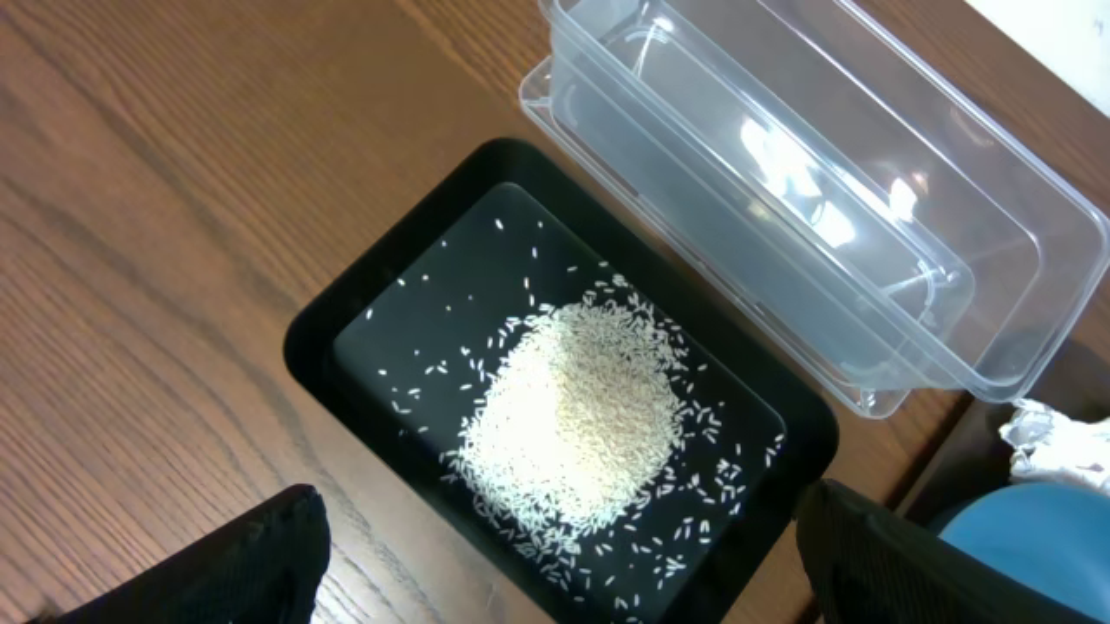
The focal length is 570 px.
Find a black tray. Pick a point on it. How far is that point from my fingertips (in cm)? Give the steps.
Where the fingertips would meet: at (554, 512), depth ≈ 9.5 cm
Black tray: at (507, 191), depth ≈ 36.8 cm
Forward = object depth − fingertip depth = 36.8 − 9.5 = 27.3 cm
Right of the fingertips ≈ -3.4 cm
Down from the fingertips ≈ -11.3 cm
Distance = √(forward² + right² + down²) = √(27.3² + (-3.4)² + (-11.3)²) = 29.7 cm
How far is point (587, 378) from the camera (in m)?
0.346
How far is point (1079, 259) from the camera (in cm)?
29.8
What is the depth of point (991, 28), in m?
0.462
